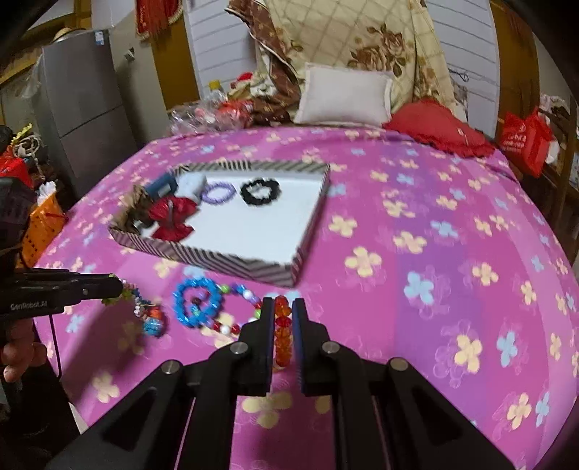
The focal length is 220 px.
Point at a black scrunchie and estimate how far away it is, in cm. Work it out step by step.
Location: (258, 183)
Endpoints: (241, 196), (279, 187)
Apparent size = √((279 − 241)² + (196 − 187)²) = 39 px
Real size ≈ 6.3 cm
Depth = focal length × real size / apparent size = 220 × 6.3 / 39 = 35.5 cm
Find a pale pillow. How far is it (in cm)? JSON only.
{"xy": [350, 97], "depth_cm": 72.9}
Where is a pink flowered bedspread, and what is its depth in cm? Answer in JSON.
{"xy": [433, 263], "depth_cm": 21.4}
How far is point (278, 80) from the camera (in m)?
0.803
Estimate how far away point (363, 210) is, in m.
0.299
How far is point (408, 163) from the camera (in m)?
0.410
